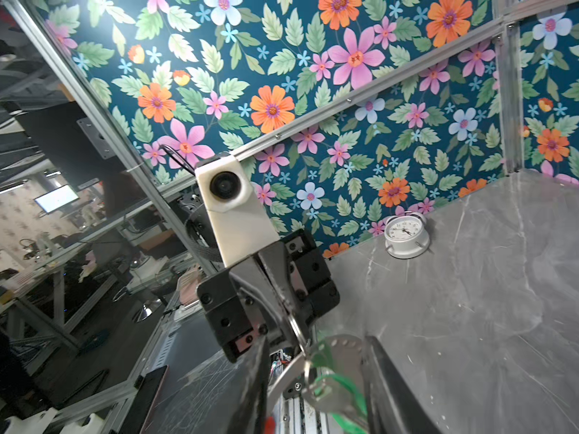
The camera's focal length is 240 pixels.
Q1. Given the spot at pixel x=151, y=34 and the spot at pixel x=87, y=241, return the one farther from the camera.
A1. The spot at pixel x=87, y=241.

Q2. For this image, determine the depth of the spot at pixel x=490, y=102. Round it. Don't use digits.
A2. Sixty-five centimetres.

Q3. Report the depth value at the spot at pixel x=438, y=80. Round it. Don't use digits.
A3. Sixty-three centimetres.

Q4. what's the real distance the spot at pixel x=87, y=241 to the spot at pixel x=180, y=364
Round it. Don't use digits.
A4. Forty-seven centimetres.

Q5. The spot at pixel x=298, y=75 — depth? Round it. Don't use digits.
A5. Sixty-three centimetres.

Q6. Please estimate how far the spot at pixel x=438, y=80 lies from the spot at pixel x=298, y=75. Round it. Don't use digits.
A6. Thirty-nine centimetres.

